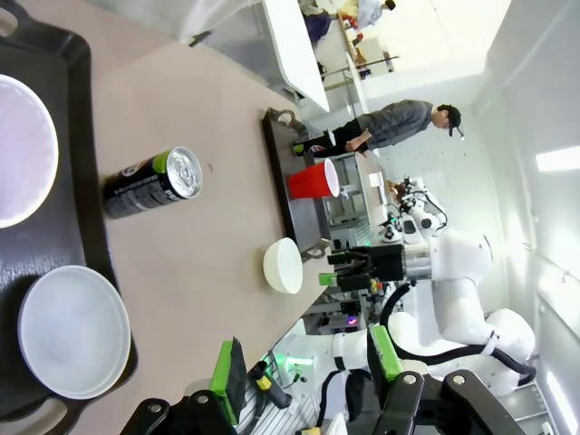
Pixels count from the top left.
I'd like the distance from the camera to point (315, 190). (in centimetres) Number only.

79.8

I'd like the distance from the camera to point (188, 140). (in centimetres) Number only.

49.6

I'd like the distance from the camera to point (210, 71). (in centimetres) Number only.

58.9

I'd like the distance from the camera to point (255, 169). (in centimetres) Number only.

69.3

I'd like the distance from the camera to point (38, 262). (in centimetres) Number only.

23.9

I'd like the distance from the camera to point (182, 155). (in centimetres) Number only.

30.2

